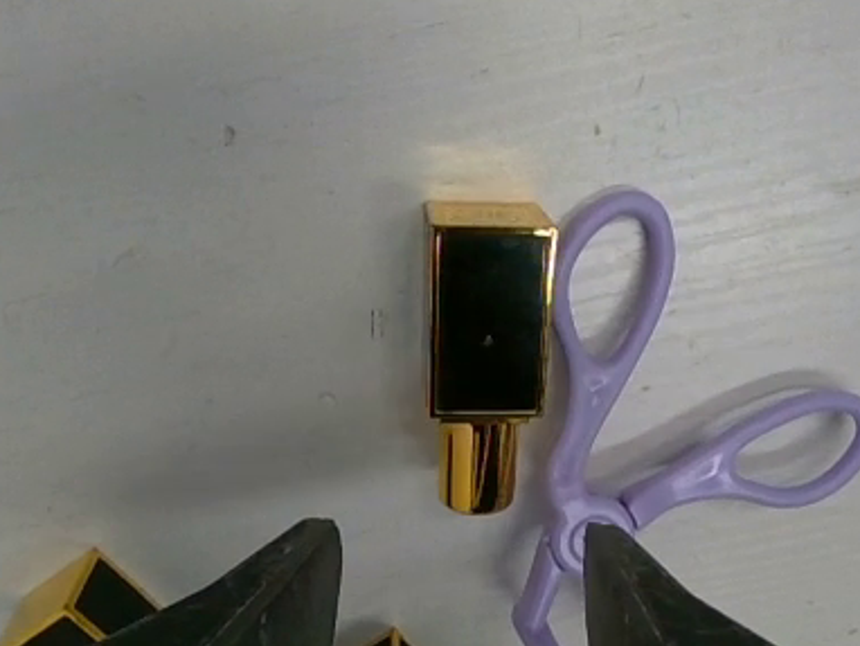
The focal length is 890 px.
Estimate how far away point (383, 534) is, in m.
0.20
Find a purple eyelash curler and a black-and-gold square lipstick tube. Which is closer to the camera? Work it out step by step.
Purple eyelash curler: at (703, 473), depth ≈ 19.4 cm
Black-and-gold square lipstick tube: at (489, 248), depth ≈ 15.7 cm
Depths: 15.7 < 19.4
Answer: black-and-gold square lipstick tube
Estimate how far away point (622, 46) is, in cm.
16.5
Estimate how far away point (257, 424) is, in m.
0.19
